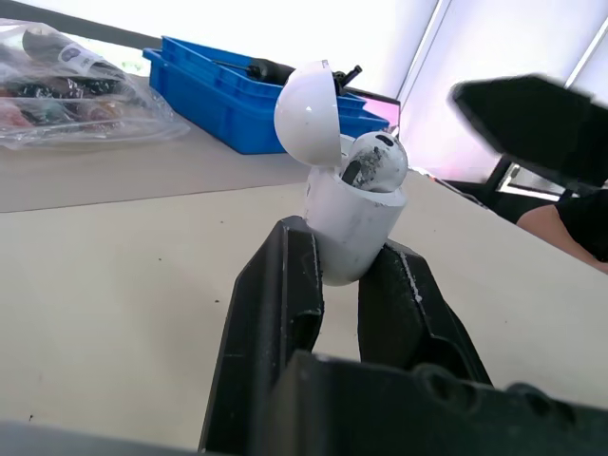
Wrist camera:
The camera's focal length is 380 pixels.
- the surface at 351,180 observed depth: 3.1 in.
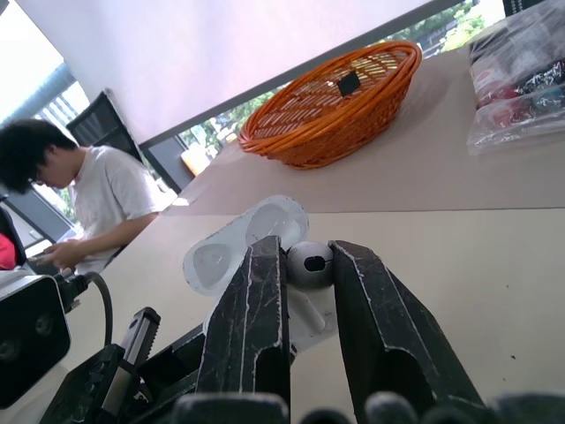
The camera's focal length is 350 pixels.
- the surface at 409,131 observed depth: 16.0 in.
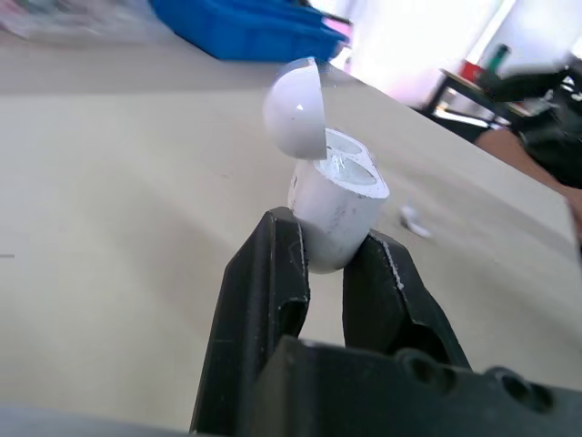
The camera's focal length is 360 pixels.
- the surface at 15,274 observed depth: 5.3 in.
